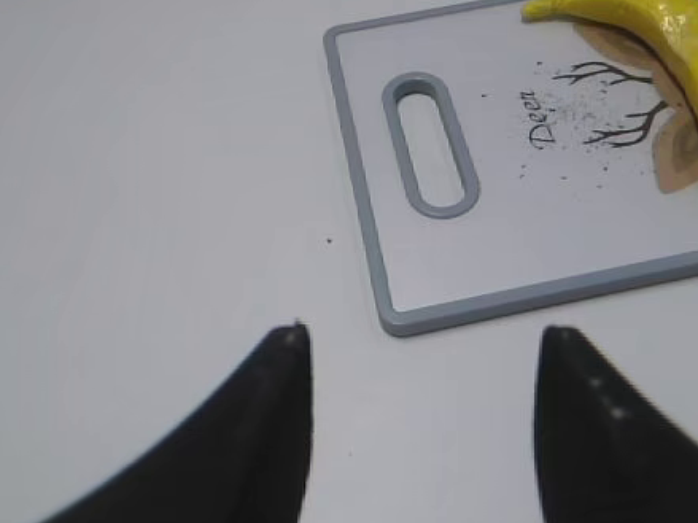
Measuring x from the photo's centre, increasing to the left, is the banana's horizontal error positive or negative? negative
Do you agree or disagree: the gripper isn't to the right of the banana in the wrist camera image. agree
